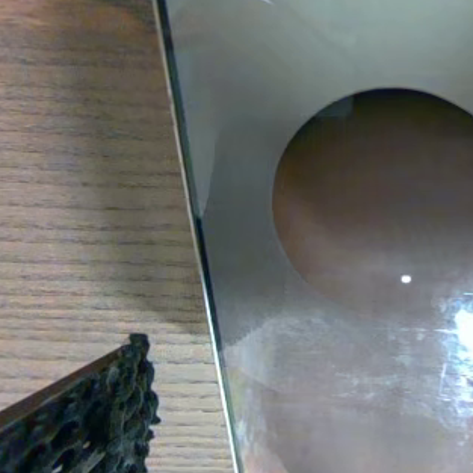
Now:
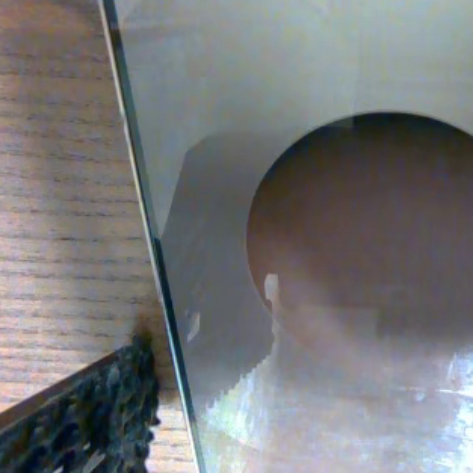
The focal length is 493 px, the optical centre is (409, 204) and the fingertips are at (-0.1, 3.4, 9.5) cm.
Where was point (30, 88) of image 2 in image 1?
[87, 77]
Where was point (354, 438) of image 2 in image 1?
[363, 378]
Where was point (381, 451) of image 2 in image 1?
[387, 388]
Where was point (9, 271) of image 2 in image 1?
[61, 239]
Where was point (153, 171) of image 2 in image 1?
[191, 145]
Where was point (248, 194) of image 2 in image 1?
[274, 159]
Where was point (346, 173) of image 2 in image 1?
[354, 143]
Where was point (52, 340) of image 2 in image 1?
[96, 301]
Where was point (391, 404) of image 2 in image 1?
[395, 344]
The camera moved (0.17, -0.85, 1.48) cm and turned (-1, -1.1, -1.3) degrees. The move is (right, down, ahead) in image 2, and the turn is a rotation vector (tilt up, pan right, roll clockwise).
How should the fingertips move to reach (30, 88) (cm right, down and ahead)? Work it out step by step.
Same point in image 1: (87, 77)
Lens distortion: small
Corrected for the turn = (87, 77) rotated by (1, 1.1, 1.3) degrees = (102, 62)
Disparity in x = 102 - 30 = 72 px
Pixels from centre = 102 - 409 = -307 px
Depth = (focal length × move right - pixels from centre × move ahead) / disparity = (493 × 0.17 - (-307) × 1.48) / 72 = (83.81 - (-454.36)) / 72 = 538.17 / 72 = 7.5 cm
Right of the camera = (x - centre x) × depth / focal length = (30 - 409) × 7.5 / 493 = -5.8 cm
Down from the camera = (y - centre y) × depth / focal length = (88 - 204) × 7.5 / 493 = -1.8 cm
Offset = (right, down, depth) - fingertips = (-5.8, -1.8, 7.5) - (-0.1, 3.4, 9.5) = (-5.7, -5.2, -2.0) cm
Is that point where the fingertips would close? no
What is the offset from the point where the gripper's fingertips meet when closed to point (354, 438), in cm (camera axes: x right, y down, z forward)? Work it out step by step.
Same point in image 1: (363, 378)
Lens distortion: small
Corrected for the turn = (363, 378) rotated by (1, 1.1, 1.3) degrees = (369, 367)
Disparity in y = 367 - 438 = -71 px
Pixels from centre = 367 - 204 = 163 px
Depth = (focal length × move down - pixels from centre × move ahead) / disparity = (493 × (-0.85) - 163 × 1.48) / (-71) = (-419.05 - 241.24) / (-71) = -660.29 / (-71) = 9.3 cm
Right of the camera = (x - centre x) × depth / focal length = (354 - 409) × 9.3 / 493 = -1.0 cm
Down from the camera = (y - centre y) × depth / focal length = (438 - 204) × 9.3 / 493 = 4.4 cm
Offset = (right, down, depth) - fingertips = (-1.0, 4.4, 9.3) - (-0.1, 3.4, 9.5) = (-0.9, 1.0, -0.2) cm
Is that point where the fingertips would close? yes
